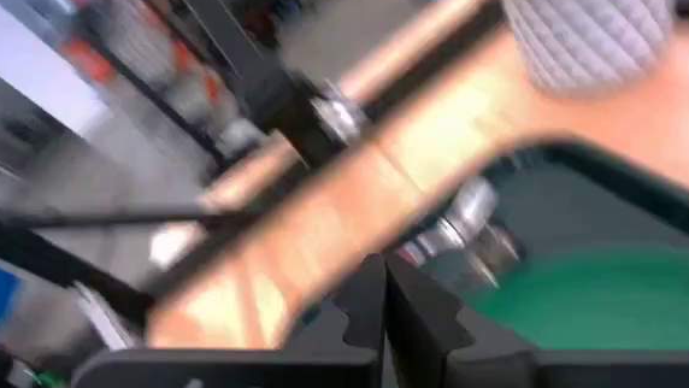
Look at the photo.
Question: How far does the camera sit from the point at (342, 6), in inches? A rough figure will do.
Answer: 137 inches

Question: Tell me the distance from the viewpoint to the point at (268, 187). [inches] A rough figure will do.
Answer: 23 inches

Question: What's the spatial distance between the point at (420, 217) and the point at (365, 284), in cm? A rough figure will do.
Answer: 31 centimeters

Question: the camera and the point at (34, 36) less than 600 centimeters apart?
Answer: yes

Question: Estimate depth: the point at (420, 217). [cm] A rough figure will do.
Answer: 38 centimeters

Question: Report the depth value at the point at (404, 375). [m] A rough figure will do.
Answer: 0.08 meters

